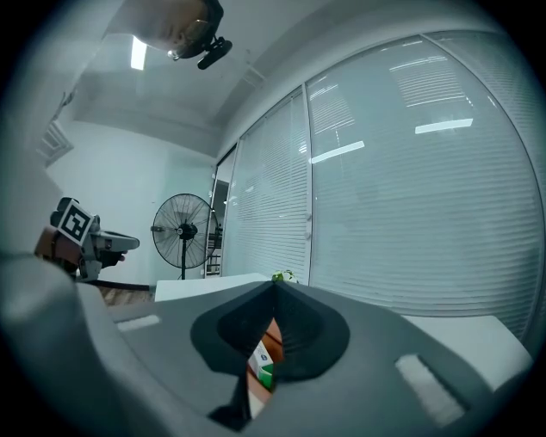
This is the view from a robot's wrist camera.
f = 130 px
Question: Which has the larger depth value, the point at [234, 221] or the point at [173, 276]?
Answer: the point at [173, 276]

Question: From the camera, how far is the point at [313, 161]?
Answer: approx. 63.3 cm

Question: For this image, is the camera closer to the point at [302, 206] or not, when compared with the point at [230, 199]?
Answer: yep

Question: depth of the point at [319, 149] relative to the point at [369, 238], how much more
Answer: approx. 19.8 cm

Question: I want to know how far the point at [302, 206] is from the point at [173, 276].
Answer: approx. 213.0 cm

Question: Let me check the distance from the point at [230, 199] to the point at [369, 238].
Answer: approx. 132.2 cm

